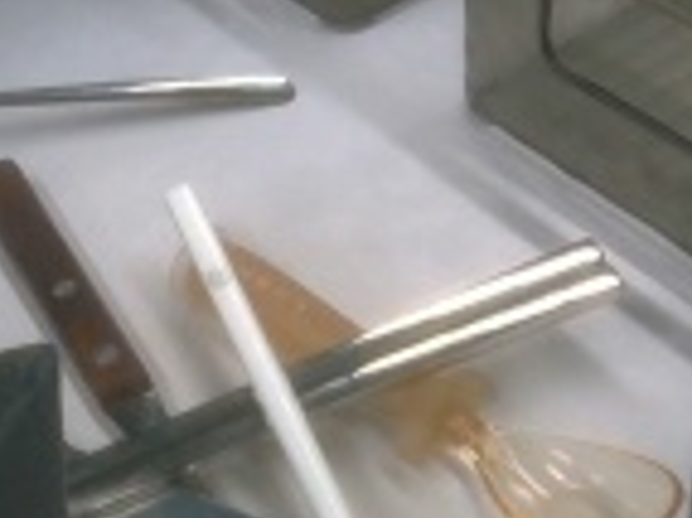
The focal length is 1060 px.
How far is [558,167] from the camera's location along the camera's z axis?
11.34 inches

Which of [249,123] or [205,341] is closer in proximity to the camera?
[205,341]

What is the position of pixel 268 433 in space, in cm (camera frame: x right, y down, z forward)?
(-1.7, 3.9, 23.3)

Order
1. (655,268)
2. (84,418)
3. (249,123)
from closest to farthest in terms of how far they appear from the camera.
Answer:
(84,418)
(655,268)
(249,123)

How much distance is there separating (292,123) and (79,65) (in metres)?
0.081

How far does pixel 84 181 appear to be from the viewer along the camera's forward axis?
302mm

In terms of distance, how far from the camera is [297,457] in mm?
208

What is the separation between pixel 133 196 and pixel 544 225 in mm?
113

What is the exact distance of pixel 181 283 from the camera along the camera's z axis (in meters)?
0.269

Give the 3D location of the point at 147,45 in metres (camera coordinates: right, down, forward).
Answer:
(-0.066, -0.070, 0.350)

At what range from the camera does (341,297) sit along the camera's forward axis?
0.262 meters

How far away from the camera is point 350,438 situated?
9.09 inches

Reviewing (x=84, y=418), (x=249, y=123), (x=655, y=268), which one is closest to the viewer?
(x=84, y=418)

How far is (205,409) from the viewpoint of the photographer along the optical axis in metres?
0.218

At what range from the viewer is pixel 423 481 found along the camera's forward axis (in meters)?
0.222

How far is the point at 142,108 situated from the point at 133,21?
1.98 inches

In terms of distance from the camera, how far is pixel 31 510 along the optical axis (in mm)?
86

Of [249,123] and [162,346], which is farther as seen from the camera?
[249,123]

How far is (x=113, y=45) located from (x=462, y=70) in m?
0.116

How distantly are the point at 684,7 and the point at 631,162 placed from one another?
4.7 cm

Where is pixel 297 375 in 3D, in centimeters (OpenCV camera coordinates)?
(-1.0, 2.5, 22.0)

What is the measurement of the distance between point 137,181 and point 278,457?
0.107 meters

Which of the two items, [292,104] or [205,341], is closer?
[205,341]
